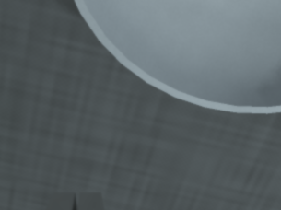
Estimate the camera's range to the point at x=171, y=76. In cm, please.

20.4 cm from the camera.

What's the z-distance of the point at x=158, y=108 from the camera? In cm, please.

It's 25.3 cm away.

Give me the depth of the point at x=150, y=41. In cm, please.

Estimated at 20.5 cm.

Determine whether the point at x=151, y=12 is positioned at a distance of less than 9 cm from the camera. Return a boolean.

false

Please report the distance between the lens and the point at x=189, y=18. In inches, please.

8.4 in.

